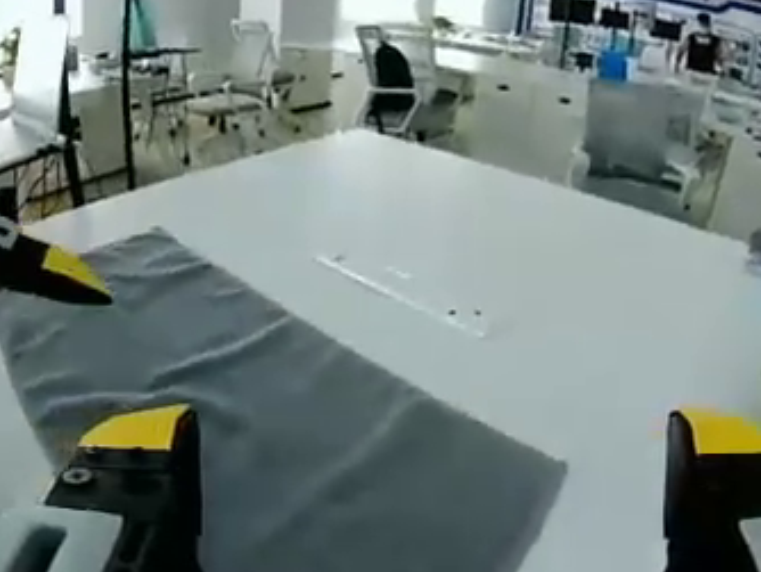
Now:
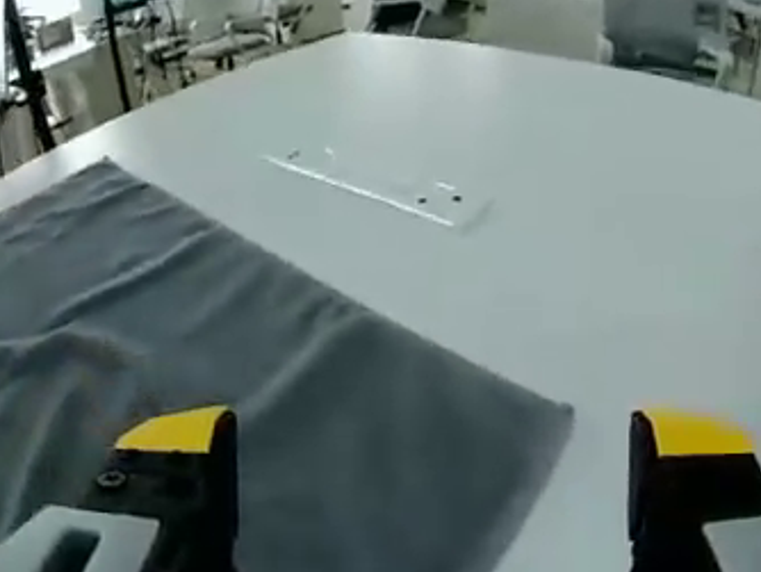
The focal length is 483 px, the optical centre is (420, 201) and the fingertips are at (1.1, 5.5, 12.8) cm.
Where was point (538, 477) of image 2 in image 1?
[537, 519]
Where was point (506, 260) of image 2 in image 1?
[519, 364]
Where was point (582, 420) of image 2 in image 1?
[573, 475]
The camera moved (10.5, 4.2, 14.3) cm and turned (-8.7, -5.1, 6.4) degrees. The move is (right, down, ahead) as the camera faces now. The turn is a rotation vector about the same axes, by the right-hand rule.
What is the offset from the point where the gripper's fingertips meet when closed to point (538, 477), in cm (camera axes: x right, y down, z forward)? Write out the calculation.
Match in image 1: (537, 519)
Lens distortion: too large to triangulate
Depth ~ 22.3 cm
Right of the camera ~ 6.3 cm
Down from the camera ~ 14.9 cm
From the fingertips = (right, down, depth) - fingertips = (6.3, 14.9, 22.3) - (1.1, 5.5, 12.8) = (5.2, 9.4, 9.5) cm
Would the fingertips close on that exact spot? no
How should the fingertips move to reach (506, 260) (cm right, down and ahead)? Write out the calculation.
Match in image 1: (519, 364)
Lens distortion: too large to triangulate
Depth ~ 38.5 cm
Right of the camera ~ 7.0 cm
Down from the camera ~ 4.9 cm
From the fingertips = (right, down, depth) - fingertips = (7.0, 4.9, 38.5) - (1.1, 5.5, 12.8) = (5.9, -0.6, 25.7) cm
Would the fingertips close on that exact spot? no
